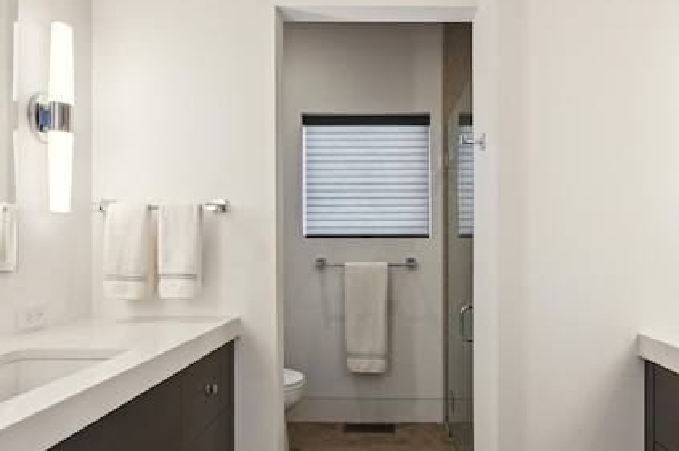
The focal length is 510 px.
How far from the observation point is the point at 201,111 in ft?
7.05

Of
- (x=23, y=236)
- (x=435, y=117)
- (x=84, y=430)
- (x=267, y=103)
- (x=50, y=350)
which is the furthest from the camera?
(x=435, y=117)

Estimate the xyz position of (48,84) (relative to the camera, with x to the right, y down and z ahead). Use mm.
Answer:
(-1013, -492, 1891)

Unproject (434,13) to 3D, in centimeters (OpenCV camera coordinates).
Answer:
(40, -87, 213)

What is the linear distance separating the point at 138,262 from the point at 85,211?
338 mm

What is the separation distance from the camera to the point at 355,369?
3162 mm

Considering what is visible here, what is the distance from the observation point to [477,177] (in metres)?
2.07

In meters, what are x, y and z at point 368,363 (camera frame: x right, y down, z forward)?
(0.18, 0.86, 3.15)

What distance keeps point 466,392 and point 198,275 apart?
4.42 ft

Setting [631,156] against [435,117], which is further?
[435,117]

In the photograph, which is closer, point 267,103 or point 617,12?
point 617,12

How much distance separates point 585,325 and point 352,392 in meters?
1.88

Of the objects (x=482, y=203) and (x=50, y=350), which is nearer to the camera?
(x=50, y=350)

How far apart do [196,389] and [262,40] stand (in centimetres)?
137

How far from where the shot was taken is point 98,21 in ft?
7.19

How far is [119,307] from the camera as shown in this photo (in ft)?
7.06

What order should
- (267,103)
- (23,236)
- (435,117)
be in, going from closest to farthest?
1. (23,236)
2. (267,103)
3. (435,117)

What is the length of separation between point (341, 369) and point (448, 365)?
70 cm

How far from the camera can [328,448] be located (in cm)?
286

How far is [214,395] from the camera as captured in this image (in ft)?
6.04

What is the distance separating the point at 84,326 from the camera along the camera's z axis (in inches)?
75.3

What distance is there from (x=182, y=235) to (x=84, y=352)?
2.13ft

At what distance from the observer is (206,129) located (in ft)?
7.05
